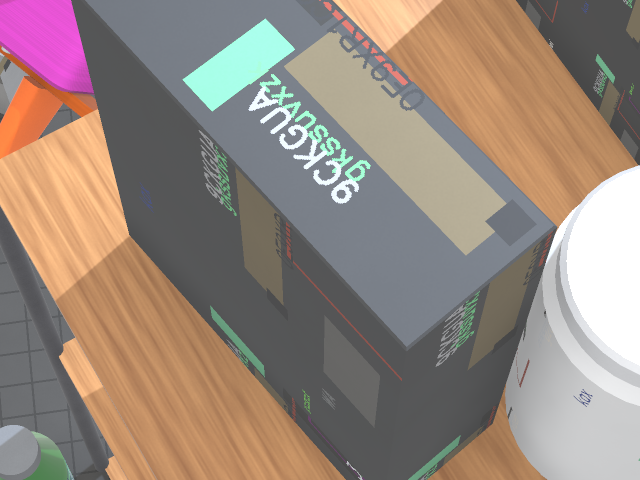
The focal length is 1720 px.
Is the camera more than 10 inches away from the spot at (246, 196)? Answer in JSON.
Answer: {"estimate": true}
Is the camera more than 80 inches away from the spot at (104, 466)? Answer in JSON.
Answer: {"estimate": false}
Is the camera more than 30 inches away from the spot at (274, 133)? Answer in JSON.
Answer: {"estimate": false}
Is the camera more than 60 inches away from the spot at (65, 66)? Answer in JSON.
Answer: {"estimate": false}
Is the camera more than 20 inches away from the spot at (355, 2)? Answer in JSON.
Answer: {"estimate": true}
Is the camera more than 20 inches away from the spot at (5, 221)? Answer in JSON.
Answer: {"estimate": true}
